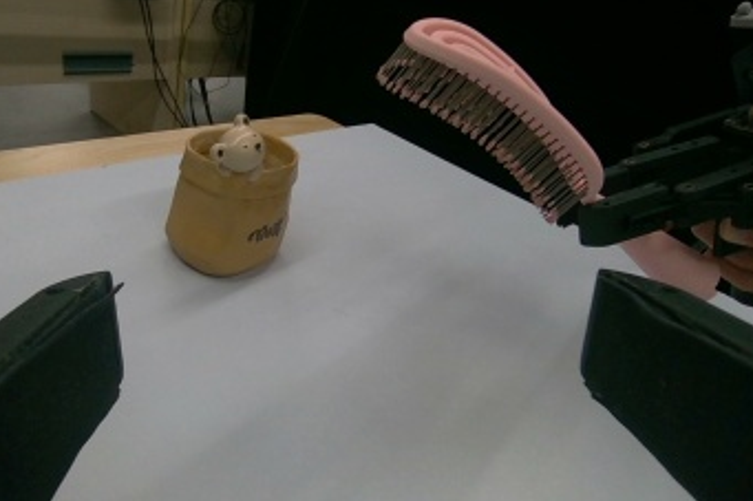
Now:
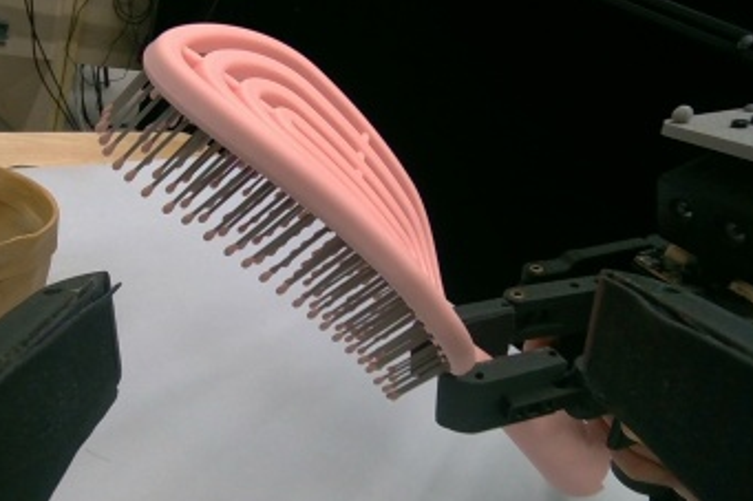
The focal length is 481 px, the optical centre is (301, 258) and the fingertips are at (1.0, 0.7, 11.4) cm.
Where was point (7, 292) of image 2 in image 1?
[277, 205]
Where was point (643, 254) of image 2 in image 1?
[730, 117]
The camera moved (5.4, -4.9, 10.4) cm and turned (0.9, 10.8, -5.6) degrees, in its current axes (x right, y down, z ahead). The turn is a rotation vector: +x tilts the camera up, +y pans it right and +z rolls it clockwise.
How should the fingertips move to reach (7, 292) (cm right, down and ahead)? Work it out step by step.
Match in image 1: (277, 205)
Lens distortion: small
With the camera's turn undone = (277, 205) rotated by (-0.9, -10.8, 5.6) degrees = (190, 205)
Disparity in x = 190 − 7 = 183 px
Pixels from centre = 190 − 301 = -111 px
Depth = (focal length × move right − pixels from centre × move ahead) ÷ disparity = (481 × 5.4 − (-111) × 10.4) ÷ 183 = (2597.4 − (-1154.4)) ÷ 183 = 3751.8 ÷ 183 = 20.5 cm
Right of the camera = (x − centre x) × depth ÷ focal length = (7 − 301) × 20.5 ÷ 481 = -12.5 cm
Down from the camera = (y − centre y) × depth ÷ focal length = (292 − 258) × 20.5 ÷ 481 = 1.4 cm
Offset = (right, down, depth) − fingertips = (-12.5, 1.4, 20.5) − (1.0, 0.7, 11.4) = (-13.5, 0.7, 9.1) cm
Would the fingertips close on that exact spot? no
